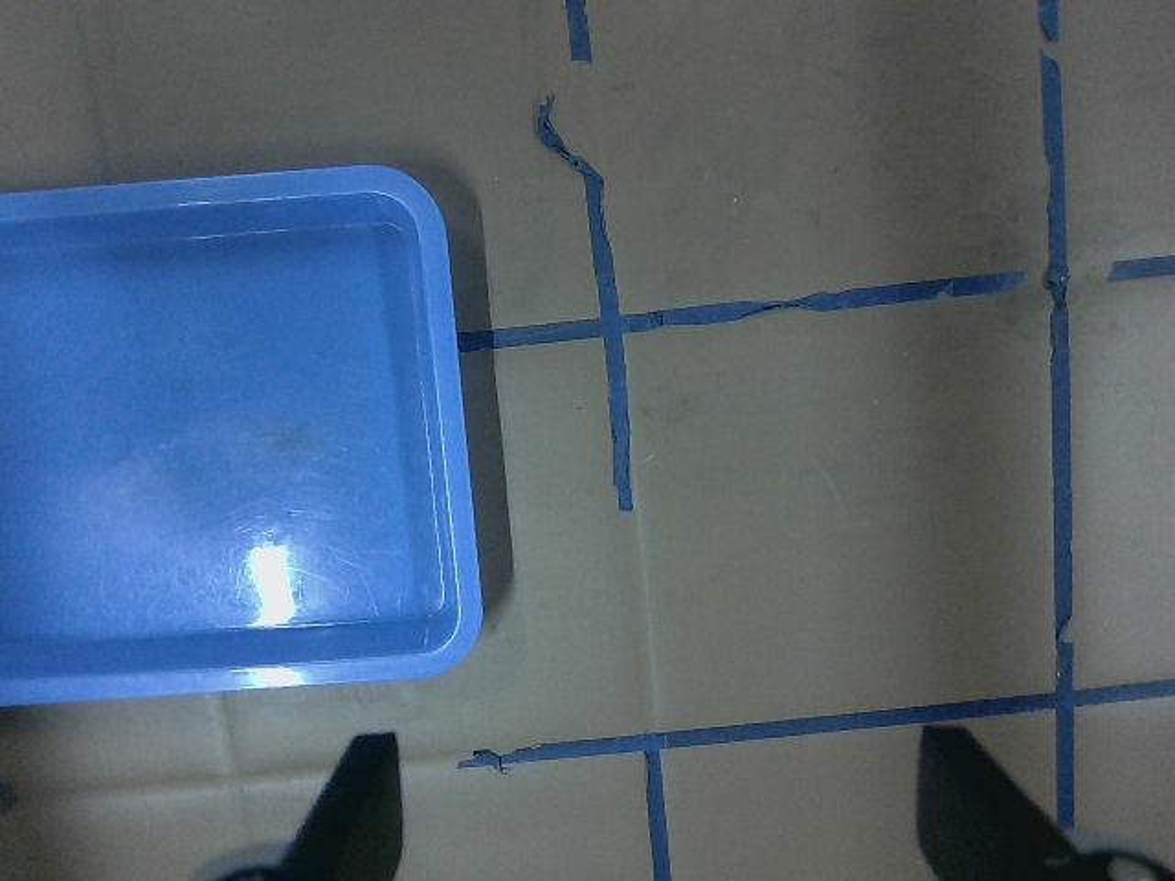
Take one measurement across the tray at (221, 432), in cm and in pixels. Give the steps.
Real size ≈ 26.5 cm
Edge pixels: (207, 178), (244, 689)
Size in pixels = √((244 - 207)² + (689 - 178)²) = 512 px
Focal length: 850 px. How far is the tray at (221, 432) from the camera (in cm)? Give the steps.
Distance from the camera = focal length × real size / size in pixels = 850 × 26.5 / 512 = 44.0 cm
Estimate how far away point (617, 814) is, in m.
0.500
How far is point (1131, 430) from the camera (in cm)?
46.4
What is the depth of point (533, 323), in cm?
45.6
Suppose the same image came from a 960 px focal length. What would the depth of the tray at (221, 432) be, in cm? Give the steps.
Distance from the camera = focal length × real size / size in pixels = 960 × 26.5 / 512 = 49.7 cm
